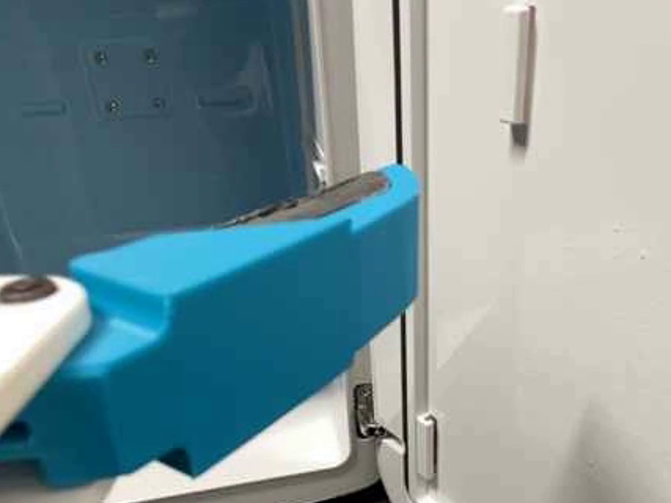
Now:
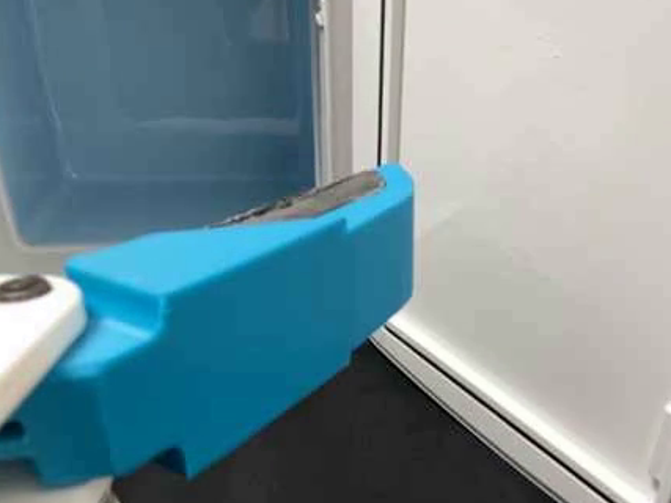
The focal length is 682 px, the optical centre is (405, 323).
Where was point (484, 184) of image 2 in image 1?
[545, 382]
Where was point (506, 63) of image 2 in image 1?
[569, 252]
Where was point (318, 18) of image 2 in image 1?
[316, 164]
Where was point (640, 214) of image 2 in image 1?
out of view
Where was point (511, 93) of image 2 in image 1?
[578, 287]
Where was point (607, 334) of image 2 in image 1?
out of view
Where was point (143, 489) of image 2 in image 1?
out of view
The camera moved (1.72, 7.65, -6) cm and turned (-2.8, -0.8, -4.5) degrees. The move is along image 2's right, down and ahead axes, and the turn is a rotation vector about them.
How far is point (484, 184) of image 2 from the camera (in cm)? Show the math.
Match in image 1: (545, 382)
Lens distortion: small
Corrected for the turn = (545, 382) rotated by (2.8, 0.8, 4.5) degrees = (551, 360)
Parallax in y = 360 - 184 = 176 px
Pixels from centre = 360 - 323 = 37 px
Depth = (focal length * move down - pixels from centre * move ahead) / parallax = (682 * 7.65 - 37 * (-6)) / 176 = (5217.3 - (-222)) / 176 = 5439.3 / 176 = 30.9 cm
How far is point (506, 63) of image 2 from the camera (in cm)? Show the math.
Match in image 1: (569, 252)
Lens distortion: small
Corrected for the turn = (569, 252) rotated by (2.8, 0.8, 4.5) degrees = (587, 231)
Parallax in y = 231 - 63 = 168 px
Pixels from centre = 231 - 323 = -92 px
Depth = (focal length * move down - pixels from centre * move ahead) / parallax = (682 * 7.65 - (-92) * (-6)) / 168 = (5217.3 - 552) / 168 = 4665.3 / 168 = 27.8 cm
